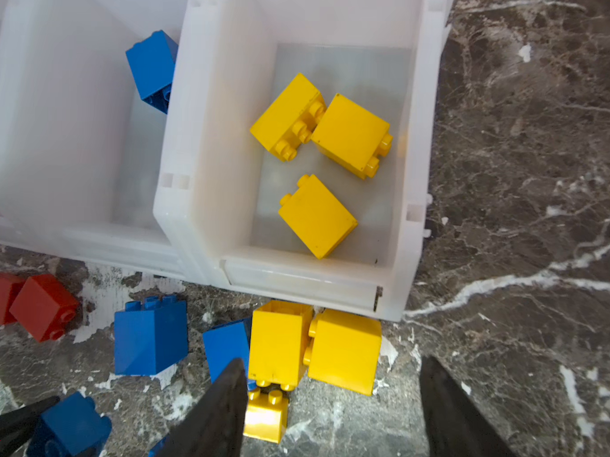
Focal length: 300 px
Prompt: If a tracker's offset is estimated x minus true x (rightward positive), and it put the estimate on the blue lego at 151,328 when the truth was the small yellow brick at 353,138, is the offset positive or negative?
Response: negative

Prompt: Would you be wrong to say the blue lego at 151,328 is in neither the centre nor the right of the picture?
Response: no

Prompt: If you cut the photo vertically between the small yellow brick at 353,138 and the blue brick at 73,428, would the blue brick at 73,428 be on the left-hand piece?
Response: yes

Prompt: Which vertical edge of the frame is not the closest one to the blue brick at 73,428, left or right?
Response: right

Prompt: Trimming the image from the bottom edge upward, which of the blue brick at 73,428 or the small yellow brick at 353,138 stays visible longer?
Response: the small yellow brick

